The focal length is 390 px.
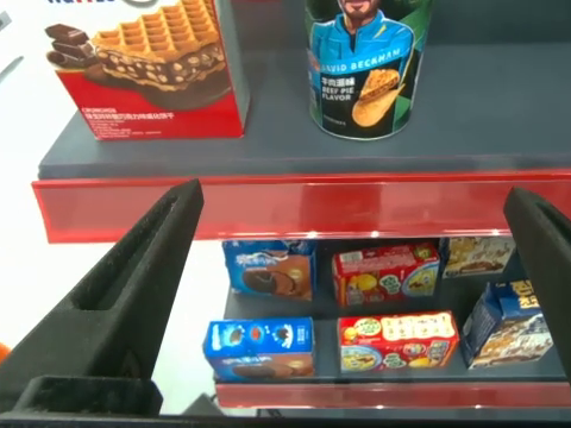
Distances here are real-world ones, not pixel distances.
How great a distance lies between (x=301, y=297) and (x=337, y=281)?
7.4 cm

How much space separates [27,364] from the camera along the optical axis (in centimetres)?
7.1

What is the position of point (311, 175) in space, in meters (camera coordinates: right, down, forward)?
(0.015, -0.022, 0.224)

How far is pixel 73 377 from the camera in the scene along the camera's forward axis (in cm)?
6.7

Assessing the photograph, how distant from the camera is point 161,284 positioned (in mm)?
99

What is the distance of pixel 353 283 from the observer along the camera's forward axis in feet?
1.795

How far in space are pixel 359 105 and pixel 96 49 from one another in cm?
14.1

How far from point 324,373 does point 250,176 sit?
381mm

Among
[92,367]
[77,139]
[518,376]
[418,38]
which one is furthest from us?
[518,376]

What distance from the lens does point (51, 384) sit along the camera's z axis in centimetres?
6.5

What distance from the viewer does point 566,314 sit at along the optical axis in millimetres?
86

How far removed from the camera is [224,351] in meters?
0.484

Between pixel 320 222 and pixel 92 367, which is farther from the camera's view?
pixel 320 222

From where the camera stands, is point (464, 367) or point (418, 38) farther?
point (464, 367)

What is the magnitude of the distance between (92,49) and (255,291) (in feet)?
1.473

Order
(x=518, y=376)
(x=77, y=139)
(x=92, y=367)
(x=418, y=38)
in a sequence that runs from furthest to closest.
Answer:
(x=518, y=376)
(x=77, y=139)
(x=418, y=38)
(x=92, y=367)

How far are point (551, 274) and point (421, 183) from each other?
0.129 m

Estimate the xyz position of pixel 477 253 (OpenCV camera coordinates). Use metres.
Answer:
(0.280, 0.058, 0.541)

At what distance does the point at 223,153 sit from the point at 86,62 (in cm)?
8.4

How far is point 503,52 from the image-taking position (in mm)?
289

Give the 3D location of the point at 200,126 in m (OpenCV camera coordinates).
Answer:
(-0.051, -0.053, 0.243)

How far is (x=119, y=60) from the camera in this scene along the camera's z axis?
214mm

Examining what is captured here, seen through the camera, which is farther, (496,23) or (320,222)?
(496,23)
